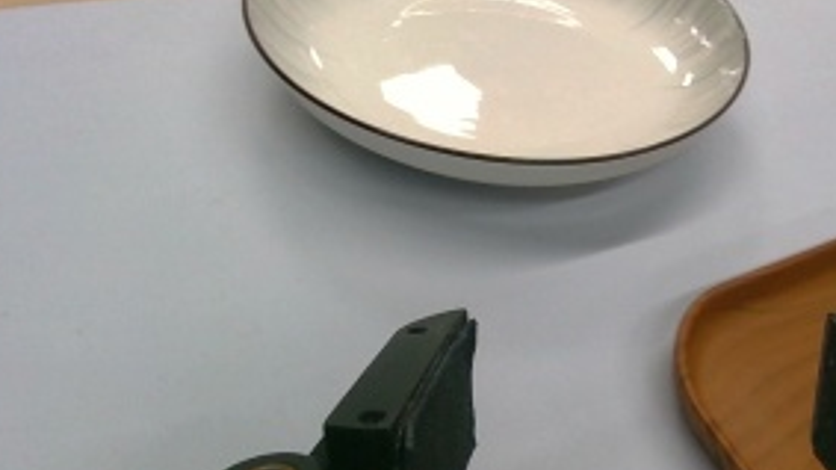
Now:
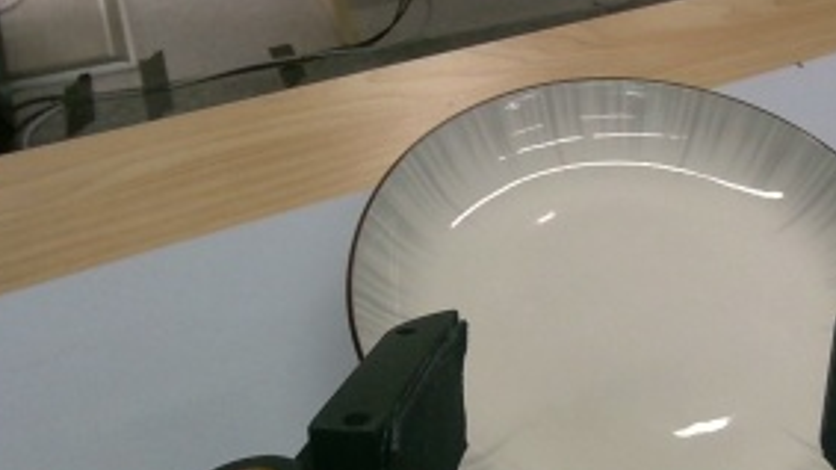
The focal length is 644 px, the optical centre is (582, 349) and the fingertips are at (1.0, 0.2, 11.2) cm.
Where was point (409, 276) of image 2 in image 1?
[315, 23]
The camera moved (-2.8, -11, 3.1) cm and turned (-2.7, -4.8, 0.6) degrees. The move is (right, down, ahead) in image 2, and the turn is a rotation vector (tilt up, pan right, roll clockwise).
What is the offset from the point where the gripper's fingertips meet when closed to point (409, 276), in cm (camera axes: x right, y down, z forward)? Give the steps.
In image 1: (315, 23)
Lens distortion: small
With the camera's turn undone = (315, 23) rotated by (2.7, 4.8, -0.6) degrees = (367, -3)
Disparity in y = -3 - 276 = -279 px
Pixels from centre = -3 - 349 = -352 px
Depth = (focal length * move down - pixels from centre * move ahead) / disparity = (644 * (-11) - (-352) * 3.1) / (-279) = (-7084 - (-1091.2)) / (-279) = -5992.8 / (-279) = 21.5 cm
Right of the camera = (x - centre x) * depth / focal length = (409 - 582) * 21.5 / 644 = -5.8 cm
Down from the camera = (y - centre y) * depth / focal length = (276 - 349) * 21.5 / 644 = -2.4 cm
Offset = (right, down, depth) - fingertips = (-5.8, -2.4, 21.5) - (1.0, 0.2, 11.2) = (-6.8, -2.6, 10.3) cm
Is that point where the fingertips would close? no
